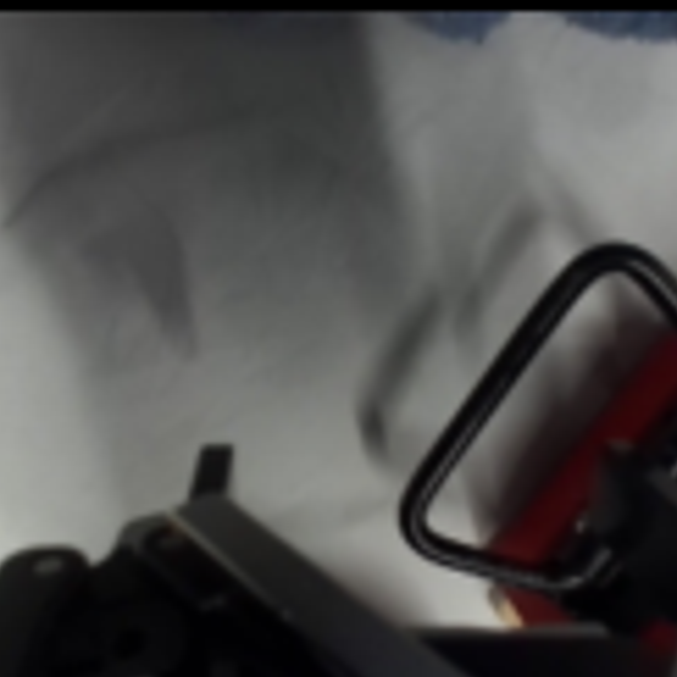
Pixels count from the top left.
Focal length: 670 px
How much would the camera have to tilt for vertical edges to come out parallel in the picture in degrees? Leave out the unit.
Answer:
69
